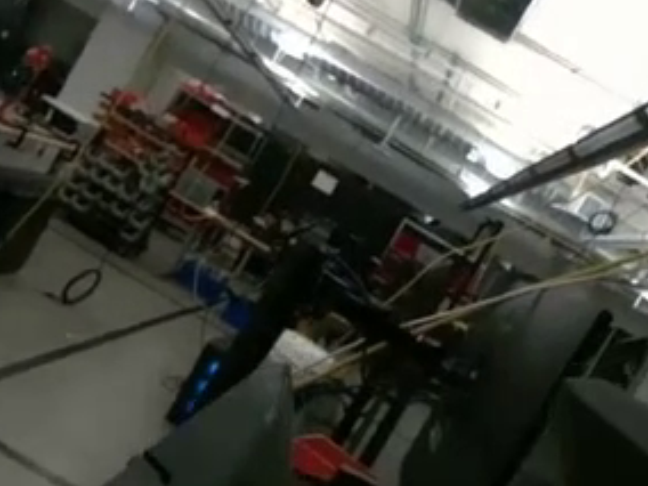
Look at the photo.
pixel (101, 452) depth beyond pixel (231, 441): 313 centimeters
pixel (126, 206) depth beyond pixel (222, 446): 570 centimeters
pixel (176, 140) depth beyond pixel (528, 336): 461 centimeters
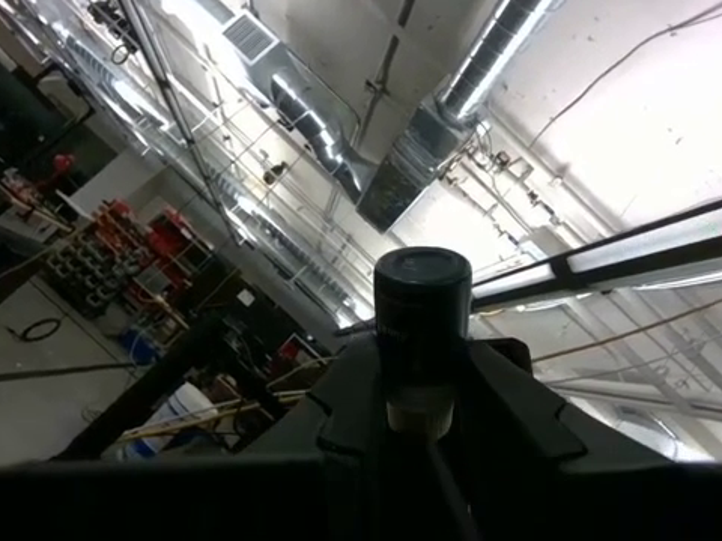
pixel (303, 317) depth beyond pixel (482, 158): 251 centimeters
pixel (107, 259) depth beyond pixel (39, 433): 217 centimeters
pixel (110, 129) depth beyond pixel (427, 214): 141 centimeters
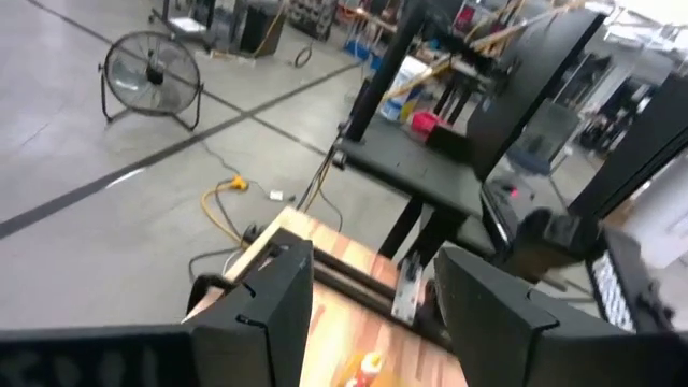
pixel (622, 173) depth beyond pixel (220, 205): 127 centimeters
